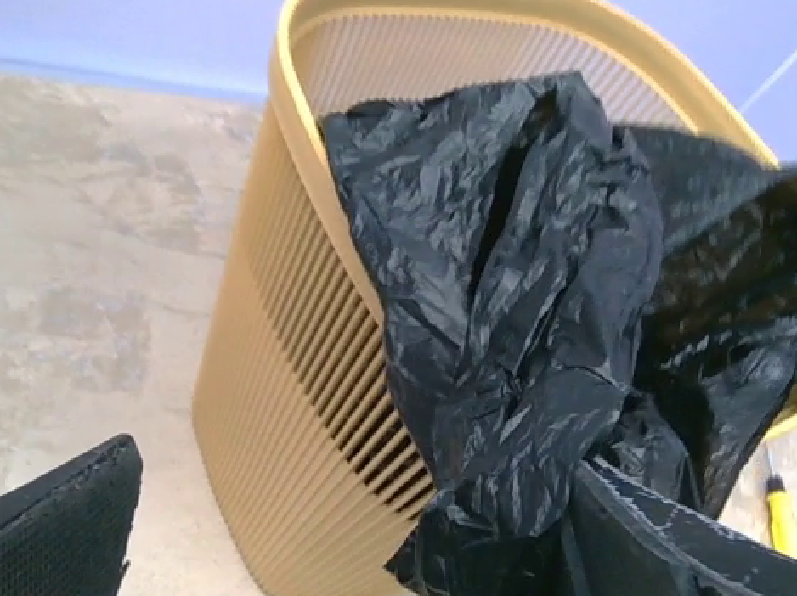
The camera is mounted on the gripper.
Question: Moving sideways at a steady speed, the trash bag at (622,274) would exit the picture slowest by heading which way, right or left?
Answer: Left.

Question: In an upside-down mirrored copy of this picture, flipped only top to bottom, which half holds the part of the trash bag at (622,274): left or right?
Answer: Right.

